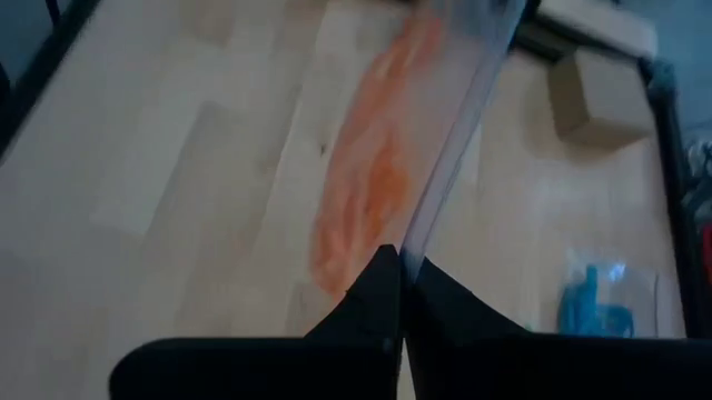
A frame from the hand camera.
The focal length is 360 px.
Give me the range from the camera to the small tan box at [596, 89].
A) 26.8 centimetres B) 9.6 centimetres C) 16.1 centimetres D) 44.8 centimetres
D
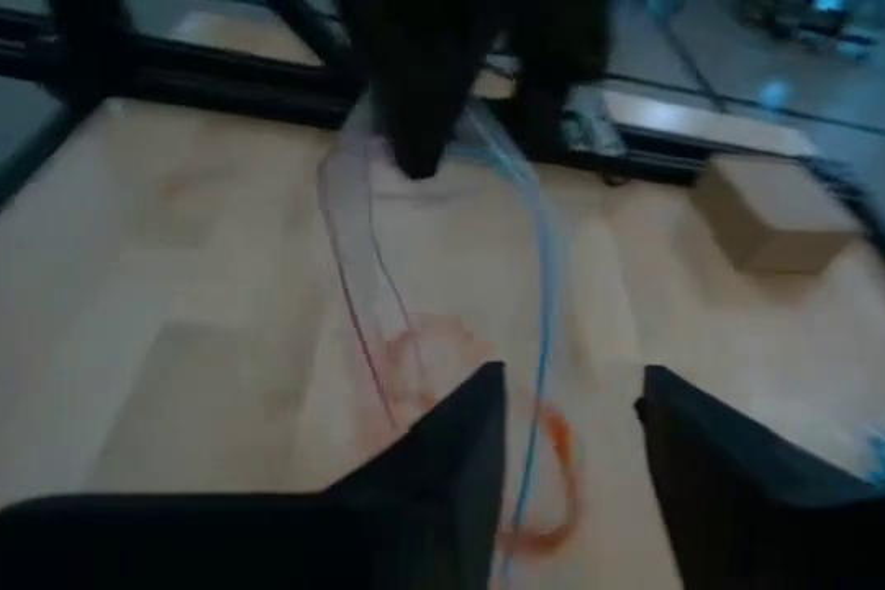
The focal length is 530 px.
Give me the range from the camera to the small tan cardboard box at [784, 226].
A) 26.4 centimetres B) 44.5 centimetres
B
